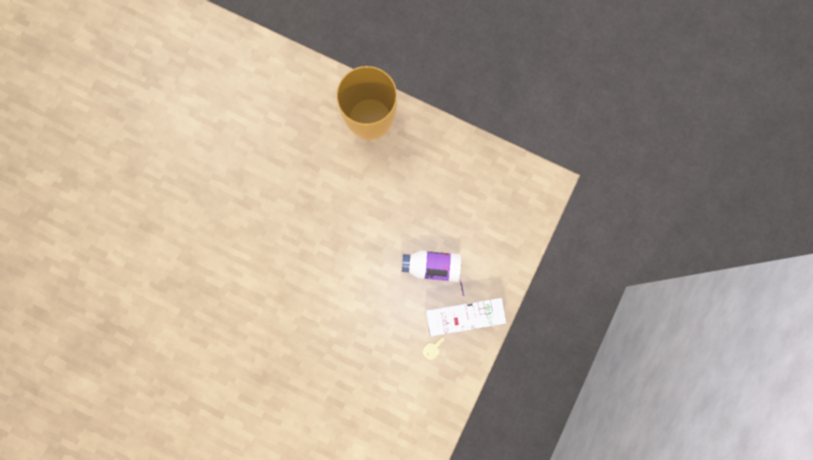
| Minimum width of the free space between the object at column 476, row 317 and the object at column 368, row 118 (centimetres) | 29 cm |
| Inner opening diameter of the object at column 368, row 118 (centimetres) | 9 cm |
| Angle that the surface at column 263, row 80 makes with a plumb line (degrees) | 90° |
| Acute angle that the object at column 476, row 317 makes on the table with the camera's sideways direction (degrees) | 10° |
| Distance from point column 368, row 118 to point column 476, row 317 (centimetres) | 38 cm |
